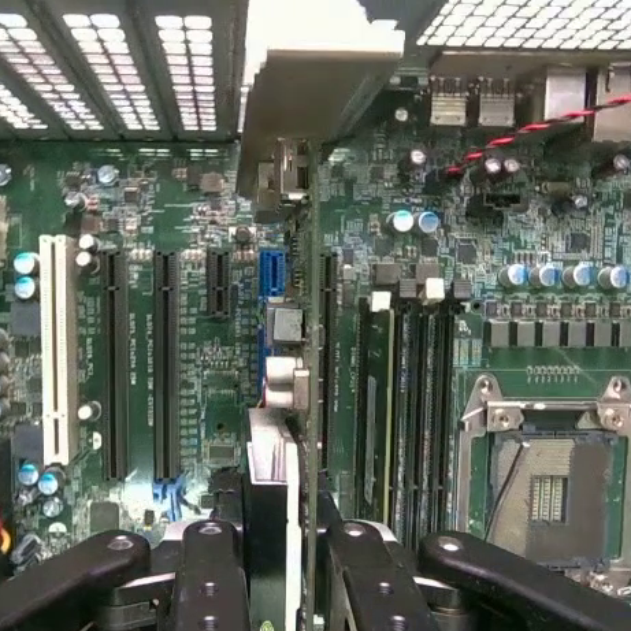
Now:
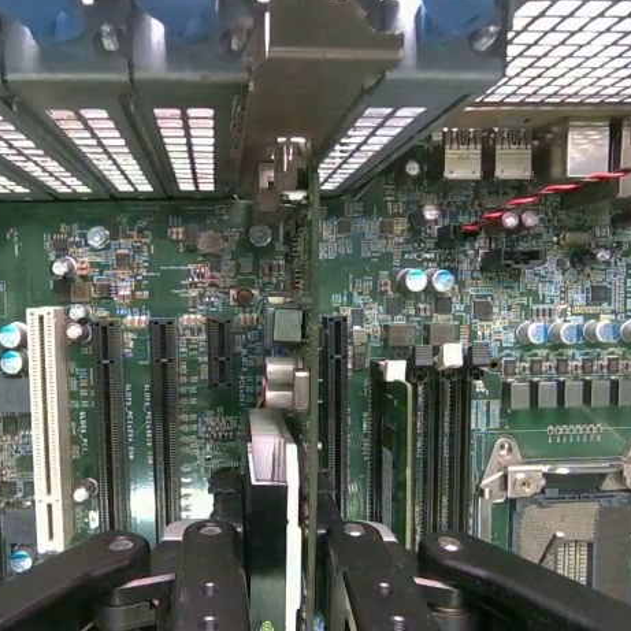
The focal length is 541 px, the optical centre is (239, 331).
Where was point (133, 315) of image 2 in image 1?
[138, 249]
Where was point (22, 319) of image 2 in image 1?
[36, 249]
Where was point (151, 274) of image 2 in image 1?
[156, 211]
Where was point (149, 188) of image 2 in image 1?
[156, 126]
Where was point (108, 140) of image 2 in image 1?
[119, 57]
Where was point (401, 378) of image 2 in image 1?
[385, 307]
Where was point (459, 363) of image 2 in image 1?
[441, 296]
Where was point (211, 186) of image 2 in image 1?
[213, 124]
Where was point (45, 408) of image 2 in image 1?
[55, 329]
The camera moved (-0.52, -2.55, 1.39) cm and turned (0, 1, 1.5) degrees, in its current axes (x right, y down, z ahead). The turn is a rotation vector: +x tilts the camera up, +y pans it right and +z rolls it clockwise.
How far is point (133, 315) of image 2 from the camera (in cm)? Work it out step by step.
Same point in image 1: (138, 249)
Lens distortion: small
Corrected for the turn = (138, 249) rotated by (0, -1, -1.5) degrees = (126, 252)
Parallax in y = 252 - 315 = -63 px
Pixels from centre = 252 - 331 = -79 px
Depth = (focal length · move down - pixels from centre · move ahead) / parallax = (541 · (-2.55) - (-79) · 1.39) / (-63) = (-1379.55 - (-109.81)) / (-63) = -1269.74 / (-63) = 20.2 cm
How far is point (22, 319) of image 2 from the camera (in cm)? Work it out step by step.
Same point in image 1: (36, 249)
Lens distortion: small
Corrected for the turn = (36, 249) rotated by (0, -1, -1.5) degrees = (23, 254)
Parallax in y = 254 - 319 = -65 px
Pixels from centre = 254 - 331 = -77 px
Depth = (focal length · move down - pixels from centre · move ahead) / parallax = (541 · (-2.55) - (-77) · 1.39) / (-65) = (-1379.55 - (-107.03)) / (-65) = -1272.52 / (-65) = 19.6 cm
